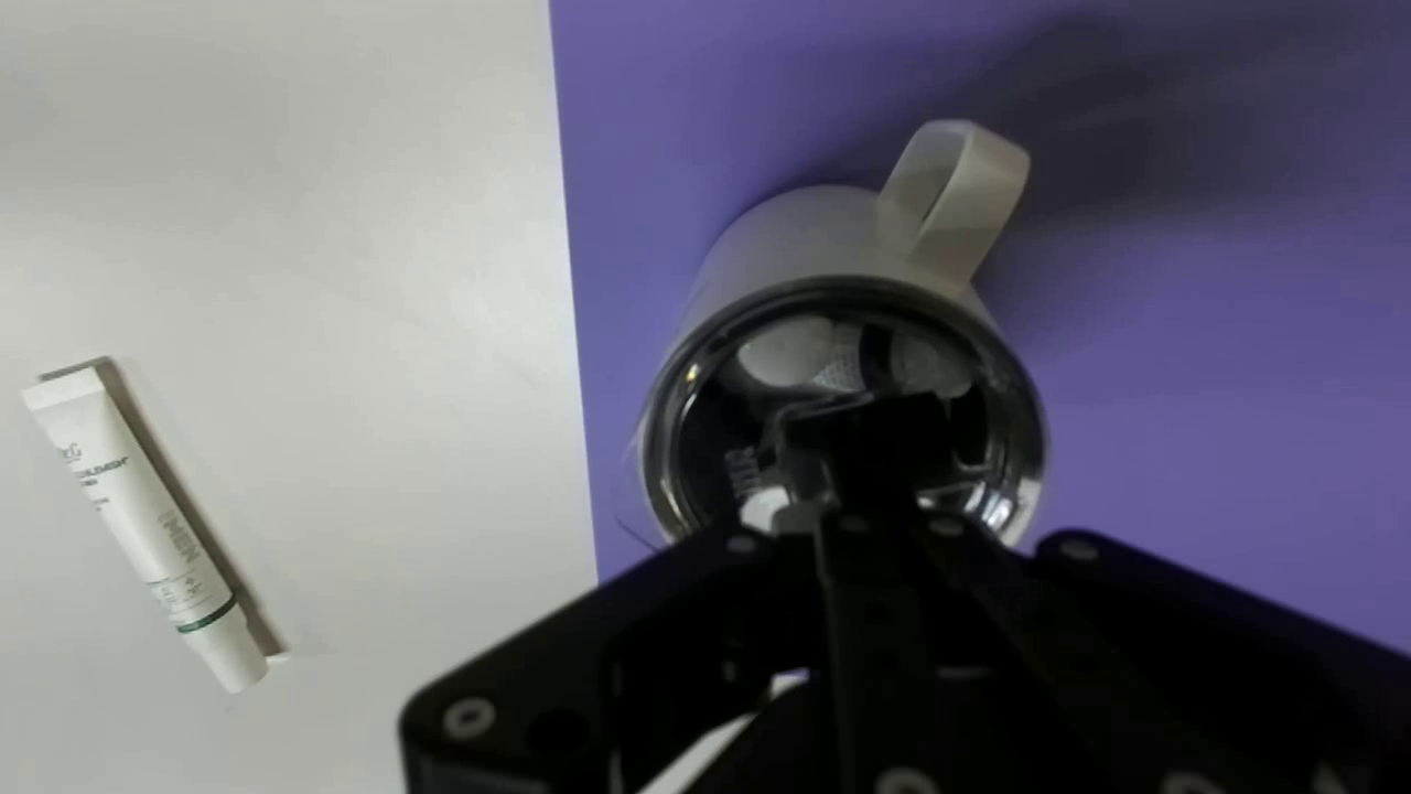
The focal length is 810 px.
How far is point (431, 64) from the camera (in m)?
0.239
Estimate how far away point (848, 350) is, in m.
0.171
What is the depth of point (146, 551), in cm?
30.9
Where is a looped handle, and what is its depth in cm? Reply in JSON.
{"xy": [976, 210], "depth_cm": 16.0}
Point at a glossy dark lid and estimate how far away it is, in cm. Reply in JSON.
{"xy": [811, 353], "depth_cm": 17.1}
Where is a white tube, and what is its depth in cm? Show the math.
Pixel: (138, 518)
Edge pixels: (55, 379), (255, 680)
Size in the image = √((255 − 55)² + (680 − 379)²) = 361 px
Physical size ≈ 14.0 cm
Distance from the camera = focal length × physical size ÷ size in the image = 810 × 14.0 ÷ 361 = 31.4 cm
